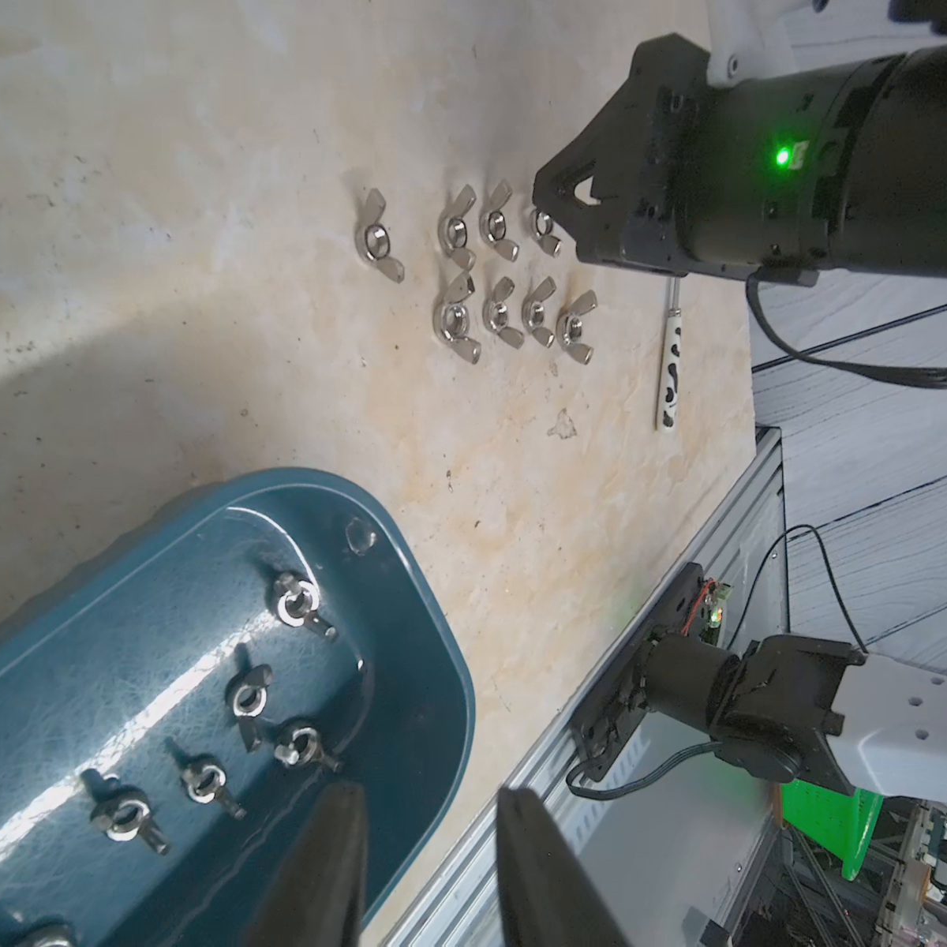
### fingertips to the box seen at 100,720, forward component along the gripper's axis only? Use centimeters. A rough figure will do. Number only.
7

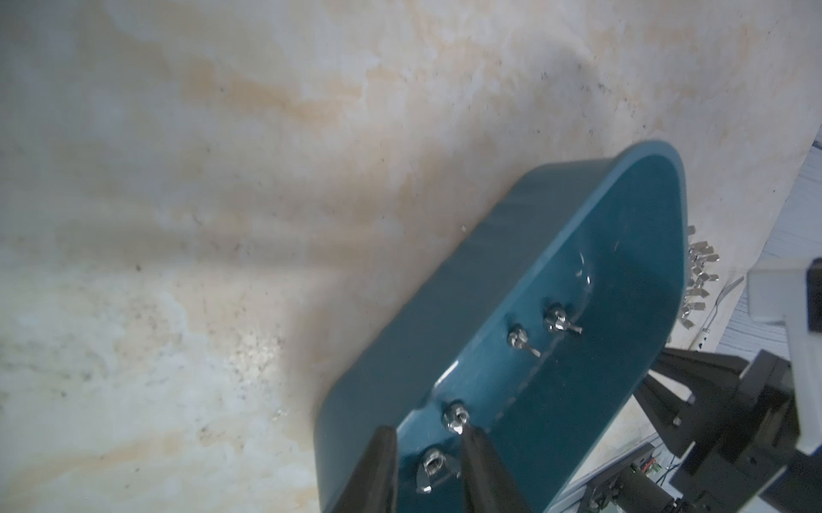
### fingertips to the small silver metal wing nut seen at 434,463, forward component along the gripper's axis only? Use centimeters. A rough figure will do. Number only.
7

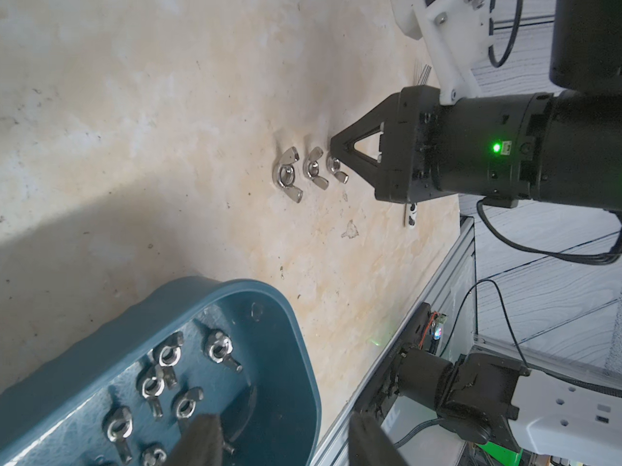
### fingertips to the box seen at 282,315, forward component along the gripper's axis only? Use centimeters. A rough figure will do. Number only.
9

